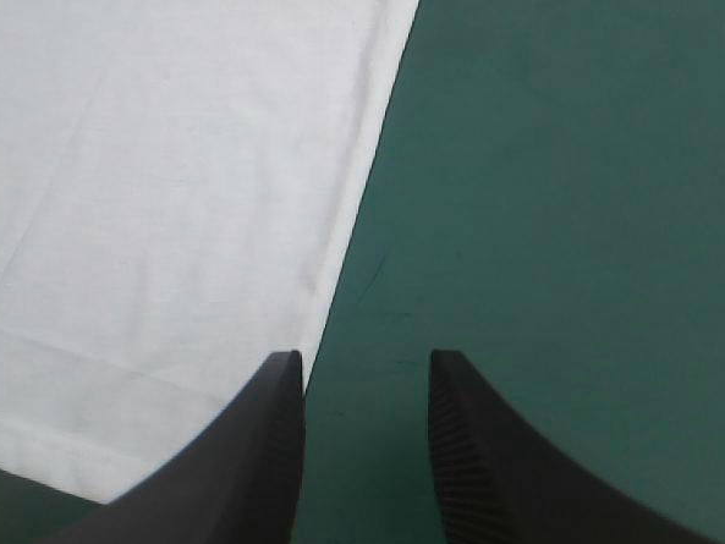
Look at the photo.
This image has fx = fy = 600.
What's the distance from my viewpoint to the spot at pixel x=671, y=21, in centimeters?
The spot at pixel x=671, y=21 sits about 31.6 centimeters away.
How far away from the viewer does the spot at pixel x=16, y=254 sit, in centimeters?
It's roughly 31.1 centimeters from the lens.
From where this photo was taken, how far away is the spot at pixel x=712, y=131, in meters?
Around 0.297 meters.
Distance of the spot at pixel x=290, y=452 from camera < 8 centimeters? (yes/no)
no
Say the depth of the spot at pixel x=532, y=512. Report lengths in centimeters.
Roughly 6.9 centimeters.
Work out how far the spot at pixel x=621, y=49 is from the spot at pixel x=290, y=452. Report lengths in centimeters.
Roughly 29.5 centimeters in a straight line.
